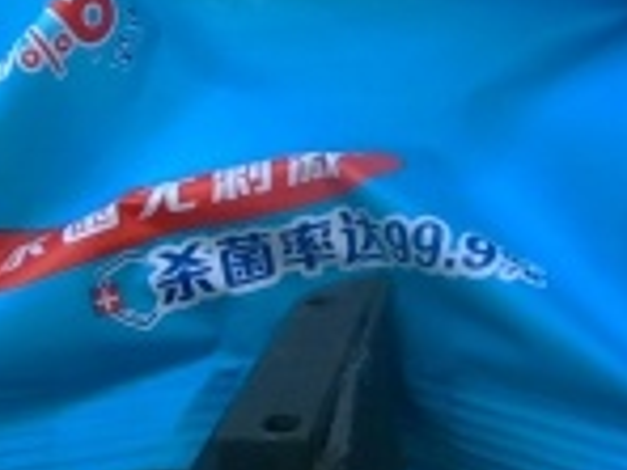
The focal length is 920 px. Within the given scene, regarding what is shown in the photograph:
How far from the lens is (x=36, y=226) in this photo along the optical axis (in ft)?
0.318

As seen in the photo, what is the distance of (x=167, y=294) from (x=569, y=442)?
41 millimetres

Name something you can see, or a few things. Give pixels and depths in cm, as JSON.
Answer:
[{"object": "pack", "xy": [442, 264], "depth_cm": 8.7}]

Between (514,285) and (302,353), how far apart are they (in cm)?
2.1

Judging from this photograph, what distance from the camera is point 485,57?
0.309ft

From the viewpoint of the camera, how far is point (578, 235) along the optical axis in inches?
3.39

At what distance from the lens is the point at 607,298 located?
8.3 cm

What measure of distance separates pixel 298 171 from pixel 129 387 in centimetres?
2.7

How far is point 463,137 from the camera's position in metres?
0.092

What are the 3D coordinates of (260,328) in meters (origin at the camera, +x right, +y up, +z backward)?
(-0.005, -0.009, -0.093)

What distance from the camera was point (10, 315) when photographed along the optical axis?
0.094 metres

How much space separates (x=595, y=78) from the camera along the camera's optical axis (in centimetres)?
9.1

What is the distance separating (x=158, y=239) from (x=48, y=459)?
0.080 ft

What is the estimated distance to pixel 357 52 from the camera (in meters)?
0.097

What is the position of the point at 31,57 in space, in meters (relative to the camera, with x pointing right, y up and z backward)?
(-0.027, 0.017, -0.098)
